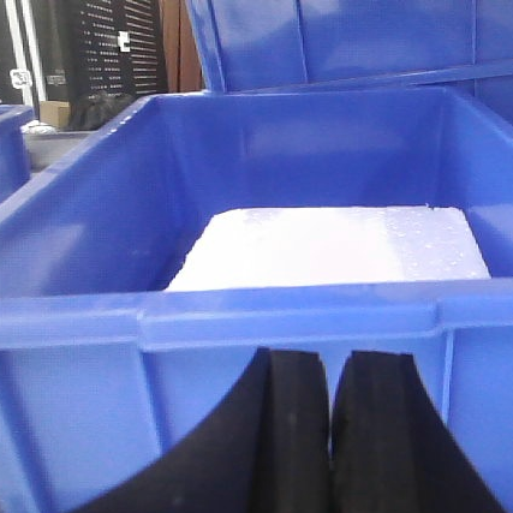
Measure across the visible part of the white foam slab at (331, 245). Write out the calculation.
Actual size ≈ 24.4 cm
Opposite edges: (188, 251), (475, 239)
Apparent size = √((475 - 188)² + (251 - 239)²) = 287 px
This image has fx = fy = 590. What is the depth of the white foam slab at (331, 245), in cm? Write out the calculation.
Depth = focal length × actual size / apparent size = 590 × 24.4 / 287 = 50.2 cm
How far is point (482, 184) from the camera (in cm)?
51.2
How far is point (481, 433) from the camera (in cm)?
28.8
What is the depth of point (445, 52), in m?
0.657
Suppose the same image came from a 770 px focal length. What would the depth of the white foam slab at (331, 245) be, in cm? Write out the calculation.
Depth = focal length × actual size / apparent size = 770 × 24.4 / 287 = 65.5 cm
